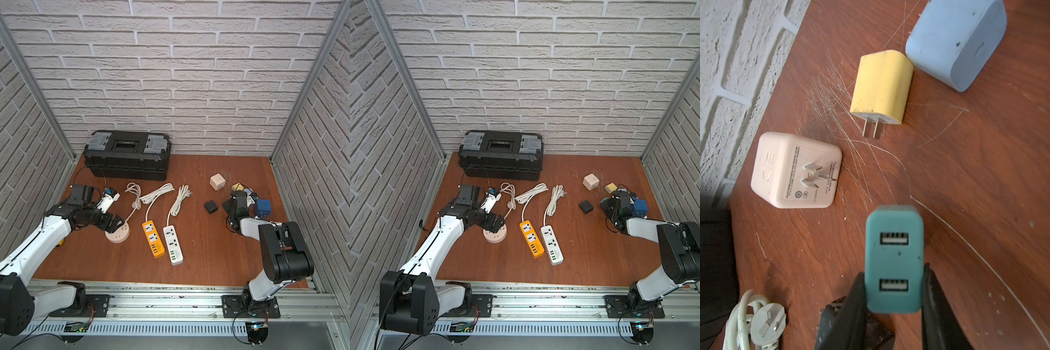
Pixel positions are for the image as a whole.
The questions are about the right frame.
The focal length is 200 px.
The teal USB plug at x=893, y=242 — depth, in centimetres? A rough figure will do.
The range from the camera to the teal USB plug at x=893, y=242 is 8 cm.
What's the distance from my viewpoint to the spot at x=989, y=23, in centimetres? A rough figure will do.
The estimated depth of the spot at x=989, y=23 from the camera is 10 cm.
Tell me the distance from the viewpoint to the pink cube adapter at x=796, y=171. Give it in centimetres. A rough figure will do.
The image puts the pink cube adapter at x=796, y=171 at a depth of 17 cm.
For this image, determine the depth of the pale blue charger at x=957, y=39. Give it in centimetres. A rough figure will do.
In camera coordinates, the pale blue charger at x=957, y=39 has a depth of 10 cm.
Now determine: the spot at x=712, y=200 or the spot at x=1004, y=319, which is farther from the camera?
Of the spot at x=712, y=200 and the spot at x=1004, y=319, the one sitting further away is the spot at x=712, y=200.
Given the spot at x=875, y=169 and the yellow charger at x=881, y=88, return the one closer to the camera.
From the camera's viewpoint, the closer of the spot at x=875, y=169 and the yellow charger at x=881, y=88 is the yellow charger at x=881, y=88.
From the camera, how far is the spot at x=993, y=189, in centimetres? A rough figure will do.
From the lens, the spot at x=993, y=189 is about 10 cm away.
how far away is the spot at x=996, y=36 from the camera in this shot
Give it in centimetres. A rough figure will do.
The distance between the lens and the spot at x=996, y=36 is 10 cm.
